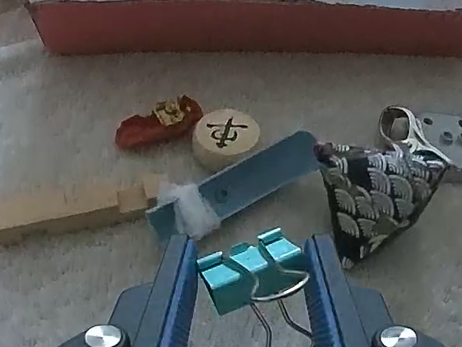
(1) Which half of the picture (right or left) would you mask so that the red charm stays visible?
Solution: right
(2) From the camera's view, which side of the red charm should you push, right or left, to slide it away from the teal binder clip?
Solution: right
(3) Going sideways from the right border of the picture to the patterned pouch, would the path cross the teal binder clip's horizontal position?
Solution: no
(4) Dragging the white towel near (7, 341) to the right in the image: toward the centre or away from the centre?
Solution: toward the centre
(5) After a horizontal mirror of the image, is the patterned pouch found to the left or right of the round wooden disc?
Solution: left
